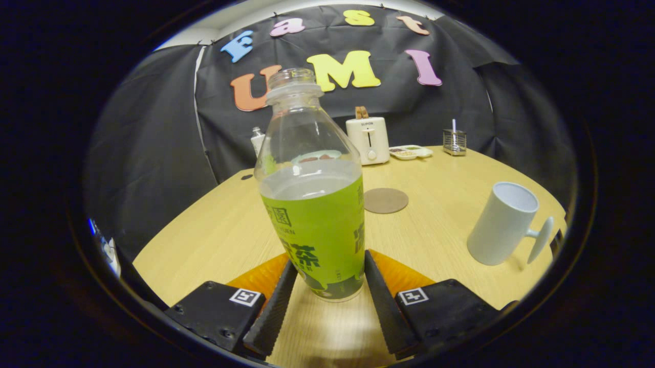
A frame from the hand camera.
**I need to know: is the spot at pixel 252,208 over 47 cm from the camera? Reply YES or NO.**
NO

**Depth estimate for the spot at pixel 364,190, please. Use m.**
0.358 m

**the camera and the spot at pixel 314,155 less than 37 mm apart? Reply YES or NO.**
NO

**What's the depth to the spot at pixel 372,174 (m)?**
0.444 m

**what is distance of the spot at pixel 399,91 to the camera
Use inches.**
24.2 in

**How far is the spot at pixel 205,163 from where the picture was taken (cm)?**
72.7 cm

